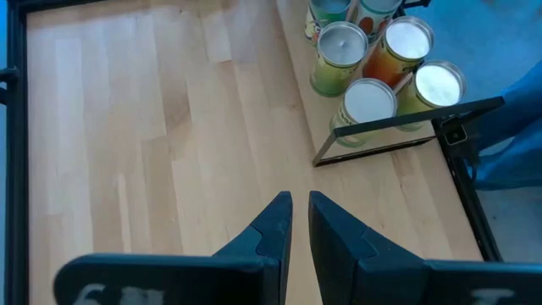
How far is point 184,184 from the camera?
0.464 metres

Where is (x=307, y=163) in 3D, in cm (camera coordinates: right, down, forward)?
(5.9, 1.4, 47.5)

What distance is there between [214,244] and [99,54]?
42.2 centimetres

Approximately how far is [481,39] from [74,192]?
193.3 centimetres

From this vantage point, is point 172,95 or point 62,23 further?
point 62,23

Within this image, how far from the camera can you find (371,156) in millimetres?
479

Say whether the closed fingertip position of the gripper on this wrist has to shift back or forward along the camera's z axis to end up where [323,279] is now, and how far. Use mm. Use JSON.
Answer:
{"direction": "back", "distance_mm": 25}

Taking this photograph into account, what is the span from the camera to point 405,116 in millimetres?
305

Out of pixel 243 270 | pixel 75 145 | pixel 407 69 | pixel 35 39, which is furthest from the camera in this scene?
pixel 35 39

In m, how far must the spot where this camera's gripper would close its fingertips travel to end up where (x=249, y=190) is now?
0.359

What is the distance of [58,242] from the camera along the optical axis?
438 mm

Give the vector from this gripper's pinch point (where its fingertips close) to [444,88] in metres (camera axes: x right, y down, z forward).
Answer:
(0.216, -0.107, 0.250)

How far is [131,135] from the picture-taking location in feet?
1.584

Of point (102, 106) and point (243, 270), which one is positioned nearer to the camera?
point (243, 270)

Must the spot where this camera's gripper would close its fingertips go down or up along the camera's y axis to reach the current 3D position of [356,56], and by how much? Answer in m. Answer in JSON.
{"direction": "up", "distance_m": 0.152}

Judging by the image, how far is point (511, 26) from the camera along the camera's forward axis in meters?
1.519

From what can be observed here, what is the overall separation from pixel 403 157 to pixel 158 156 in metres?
0.427

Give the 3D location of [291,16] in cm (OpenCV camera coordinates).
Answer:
(3.3, -25.1, 49.5)

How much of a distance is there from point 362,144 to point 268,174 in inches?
6.40

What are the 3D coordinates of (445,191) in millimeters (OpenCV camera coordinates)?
(295, 61, 466)

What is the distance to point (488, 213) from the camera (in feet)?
3.947

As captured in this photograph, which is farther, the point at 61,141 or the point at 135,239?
the point at 61,141

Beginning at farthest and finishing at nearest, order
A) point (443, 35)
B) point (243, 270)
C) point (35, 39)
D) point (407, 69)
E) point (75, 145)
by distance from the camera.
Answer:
point (443, 35) → point (35, 39) → point (75, 145) → point (407, 69) → point (243, 270)

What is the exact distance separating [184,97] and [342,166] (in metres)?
0.311

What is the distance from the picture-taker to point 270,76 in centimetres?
51.4

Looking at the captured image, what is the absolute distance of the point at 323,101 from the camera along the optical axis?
1.498 feet

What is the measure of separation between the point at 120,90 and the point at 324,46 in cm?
37.8
